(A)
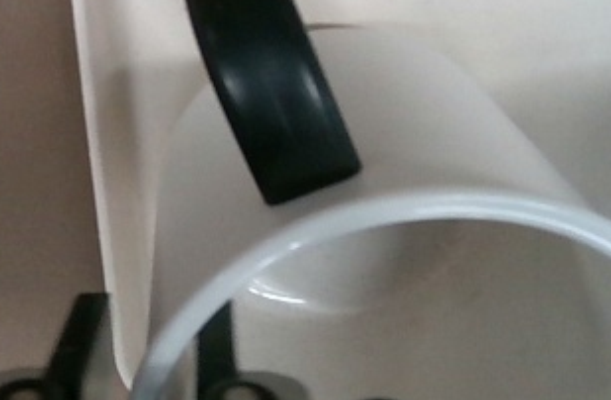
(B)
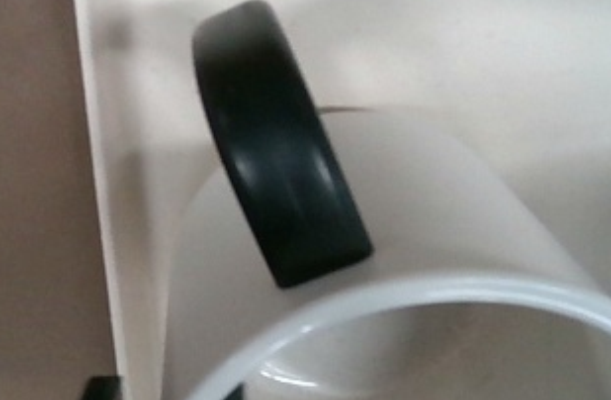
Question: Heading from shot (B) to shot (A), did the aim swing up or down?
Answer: Down.

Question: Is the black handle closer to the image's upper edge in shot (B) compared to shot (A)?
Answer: No.

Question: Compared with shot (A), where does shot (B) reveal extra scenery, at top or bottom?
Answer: Top.

